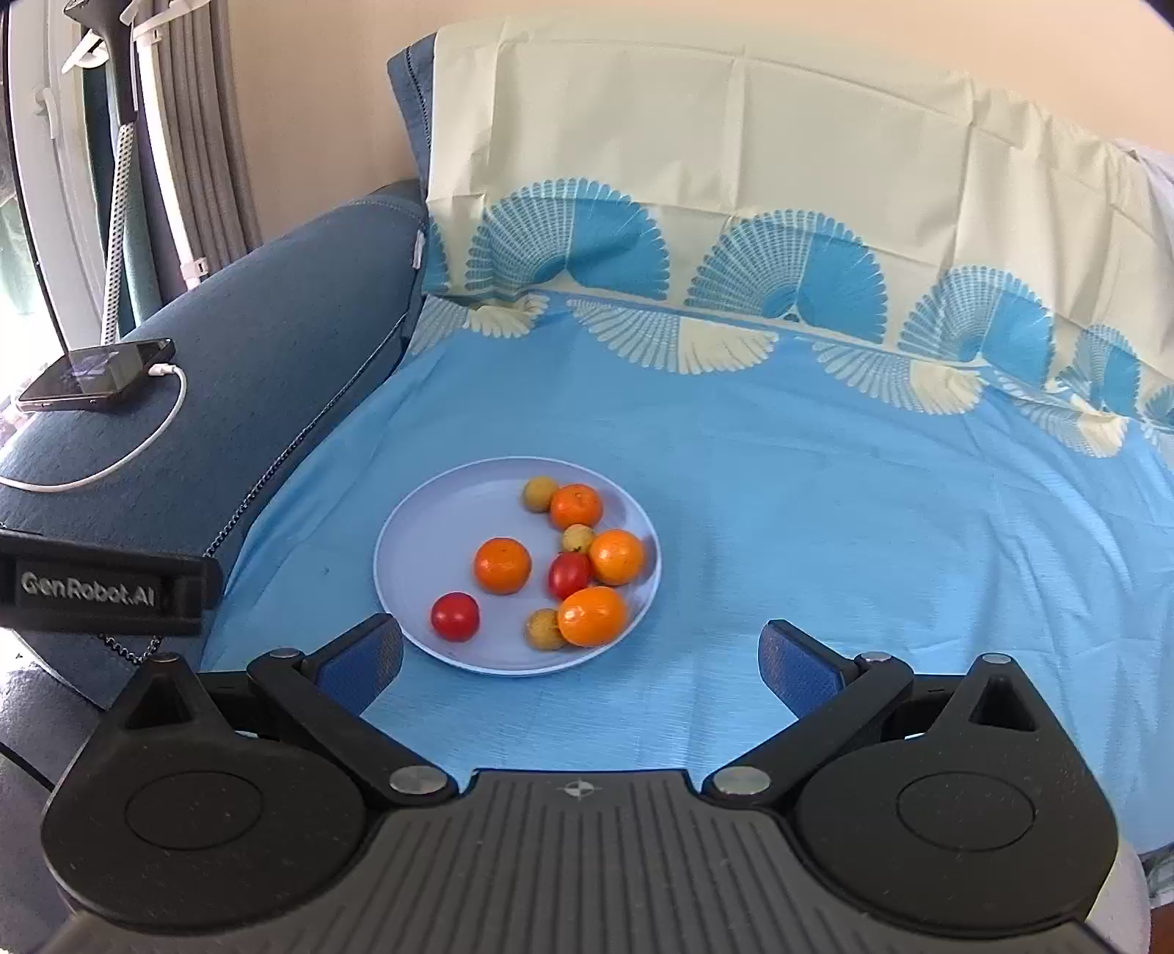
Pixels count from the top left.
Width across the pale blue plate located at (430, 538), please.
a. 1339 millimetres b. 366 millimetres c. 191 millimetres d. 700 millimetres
c
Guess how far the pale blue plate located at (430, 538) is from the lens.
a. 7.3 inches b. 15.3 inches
b
